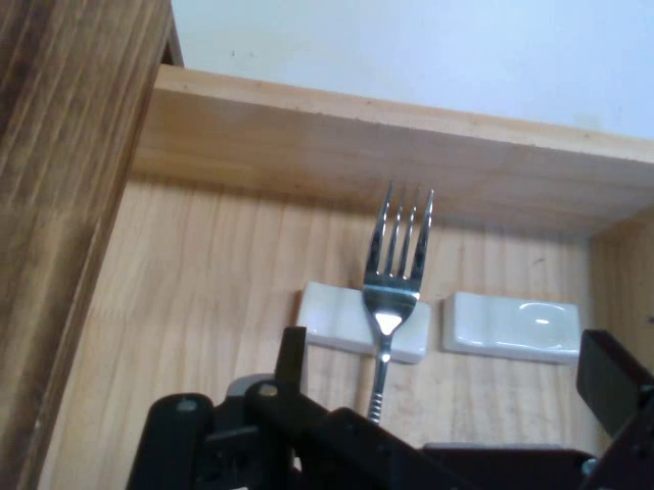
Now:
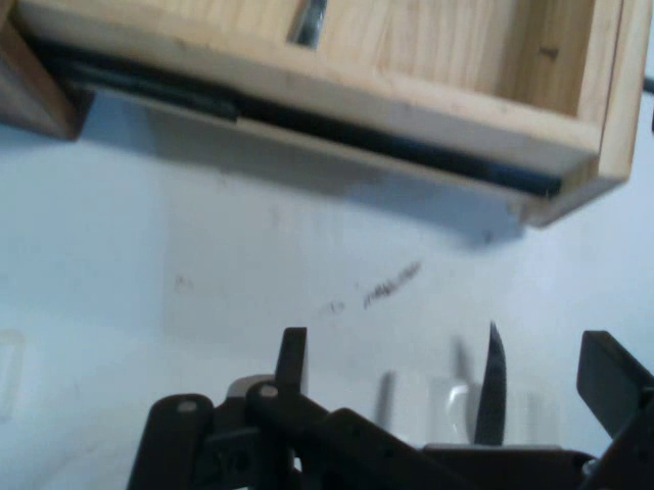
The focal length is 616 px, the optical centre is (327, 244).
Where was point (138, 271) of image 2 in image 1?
out of view
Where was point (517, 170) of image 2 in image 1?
out of view
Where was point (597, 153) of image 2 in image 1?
out of view
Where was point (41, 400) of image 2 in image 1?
out of view
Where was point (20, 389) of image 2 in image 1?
out of view
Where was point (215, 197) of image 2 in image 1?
out of view
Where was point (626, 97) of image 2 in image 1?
out of view
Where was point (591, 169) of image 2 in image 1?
out of view
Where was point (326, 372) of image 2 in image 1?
out of view
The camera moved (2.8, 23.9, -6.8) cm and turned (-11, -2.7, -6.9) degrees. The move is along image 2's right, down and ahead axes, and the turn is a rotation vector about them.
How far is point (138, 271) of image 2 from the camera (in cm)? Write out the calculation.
In image 1: out of view, so can't triangulate
Depth ≈ 36.8 cm
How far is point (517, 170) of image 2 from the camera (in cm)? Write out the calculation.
In image 1: out of view, so can't triangulate
Depth ≈ 33.8 cm
